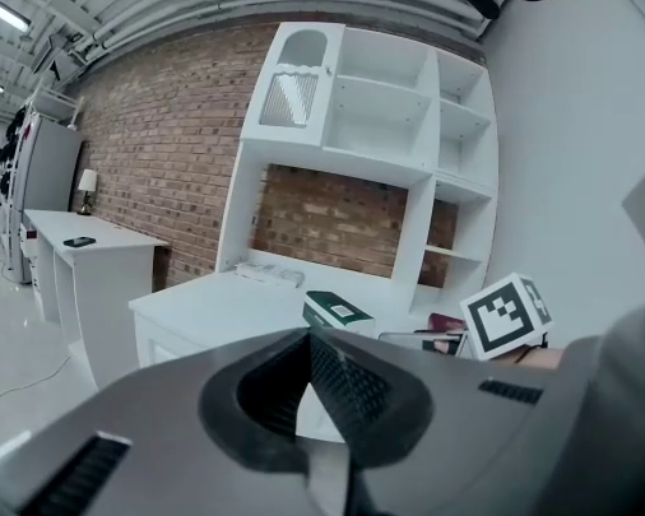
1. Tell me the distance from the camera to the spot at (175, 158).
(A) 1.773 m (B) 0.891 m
(B) 0.891 m
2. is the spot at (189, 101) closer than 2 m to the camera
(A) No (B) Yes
(B) Yes
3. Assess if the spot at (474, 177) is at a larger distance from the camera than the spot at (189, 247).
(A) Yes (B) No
(B) No
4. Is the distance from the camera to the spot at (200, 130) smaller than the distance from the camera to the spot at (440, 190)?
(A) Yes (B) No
(B) No
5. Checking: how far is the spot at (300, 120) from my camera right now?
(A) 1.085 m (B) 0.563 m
(B) 0.563 m
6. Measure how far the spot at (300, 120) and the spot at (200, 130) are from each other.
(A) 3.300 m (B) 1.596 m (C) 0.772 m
(C) 0.772 m
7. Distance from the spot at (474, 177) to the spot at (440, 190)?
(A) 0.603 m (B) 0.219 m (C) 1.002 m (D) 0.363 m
(B) 0.219 m
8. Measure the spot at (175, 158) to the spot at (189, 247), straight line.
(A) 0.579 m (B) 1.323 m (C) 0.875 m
(A) 0.579 m
